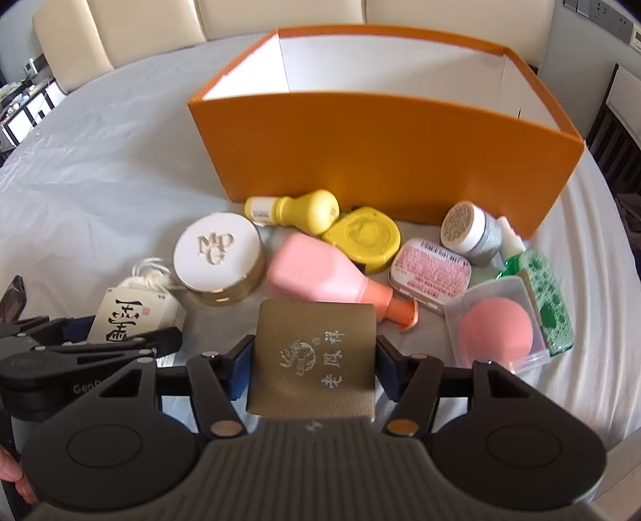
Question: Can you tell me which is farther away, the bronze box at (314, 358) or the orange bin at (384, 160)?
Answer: orange bin

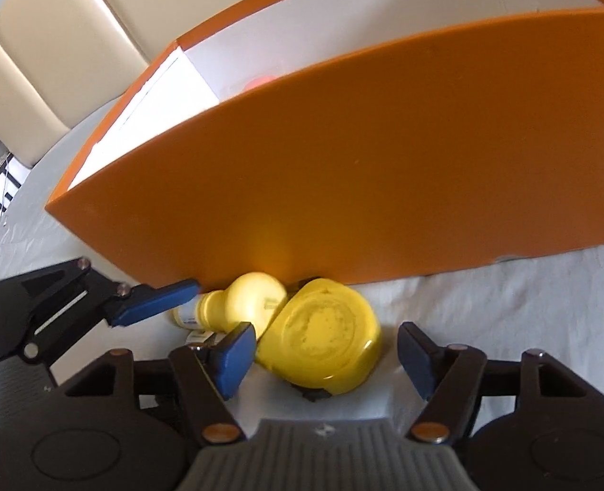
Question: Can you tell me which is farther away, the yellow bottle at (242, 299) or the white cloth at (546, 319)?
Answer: yellow bottle

